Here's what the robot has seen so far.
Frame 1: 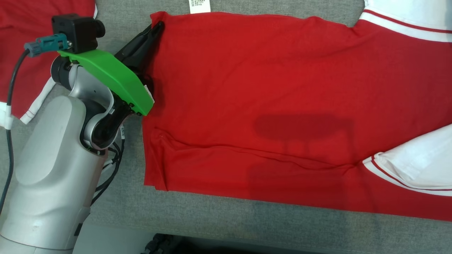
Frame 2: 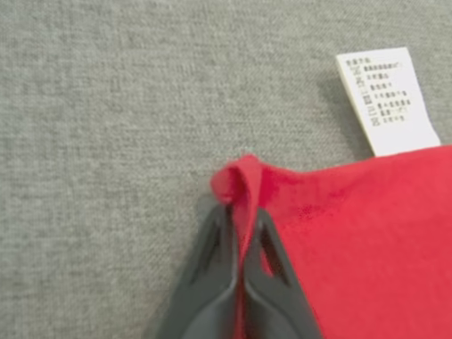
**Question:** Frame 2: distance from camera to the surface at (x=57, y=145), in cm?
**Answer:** Approx. 9.5cm

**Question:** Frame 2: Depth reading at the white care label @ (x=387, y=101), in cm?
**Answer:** Approx. 12.5cm

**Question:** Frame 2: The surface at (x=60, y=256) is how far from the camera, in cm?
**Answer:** Approx. 8.4cm

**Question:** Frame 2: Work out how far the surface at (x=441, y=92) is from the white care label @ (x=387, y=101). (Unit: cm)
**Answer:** Approx. 3.2cm

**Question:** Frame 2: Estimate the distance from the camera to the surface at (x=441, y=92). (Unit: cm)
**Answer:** Approx. 14.4cm

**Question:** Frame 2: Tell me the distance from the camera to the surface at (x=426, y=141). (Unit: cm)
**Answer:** Approx. 12.8cm

